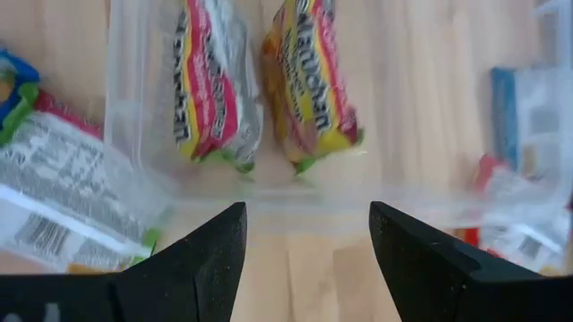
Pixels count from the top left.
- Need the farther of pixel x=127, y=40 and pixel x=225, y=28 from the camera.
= pixel x=127, y=40
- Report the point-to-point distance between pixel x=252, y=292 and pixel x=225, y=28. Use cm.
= 22.3
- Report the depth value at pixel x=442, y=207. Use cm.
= 32.4
